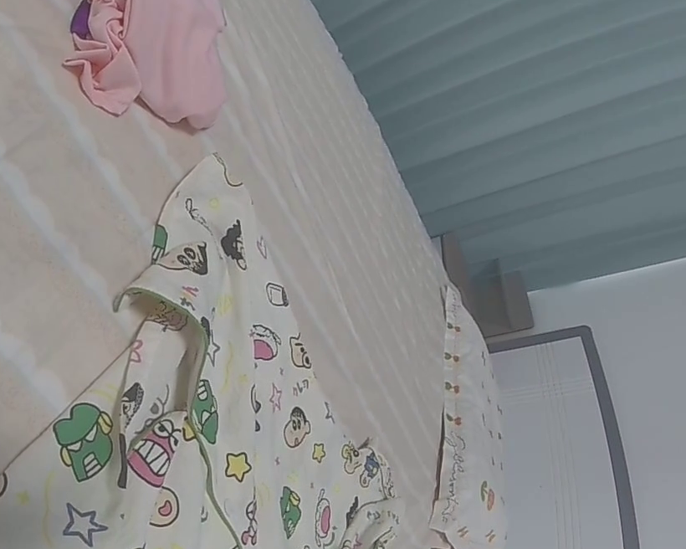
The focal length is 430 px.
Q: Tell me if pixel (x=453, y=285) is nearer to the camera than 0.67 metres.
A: No.
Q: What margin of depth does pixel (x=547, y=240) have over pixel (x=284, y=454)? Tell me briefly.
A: The range offset of pixel (x=547, y=240) beyond pixel (x=284, y=454) is 1.38 metres.
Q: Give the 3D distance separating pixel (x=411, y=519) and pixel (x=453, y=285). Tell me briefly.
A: Straight-line distance, pixel (x=411, y=519) to pixel (x=453, y=285): 0.97 metres.
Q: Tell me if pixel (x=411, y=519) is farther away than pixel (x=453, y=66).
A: No.
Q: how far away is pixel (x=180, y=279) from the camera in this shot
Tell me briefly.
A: Pixel (x=180, y=279) appears at a camera distance of 0.28 metres.
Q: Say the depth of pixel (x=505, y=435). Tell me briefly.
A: Seen from the camera, pixel (x=505, y=435) lies at a depth of 1.32 metres.
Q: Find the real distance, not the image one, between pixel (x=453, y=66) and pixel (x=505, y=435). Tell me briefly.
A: The distance separating pixel (x=453, y=66) and pixel (x=505, y=435) is roughly 1.18 metres.
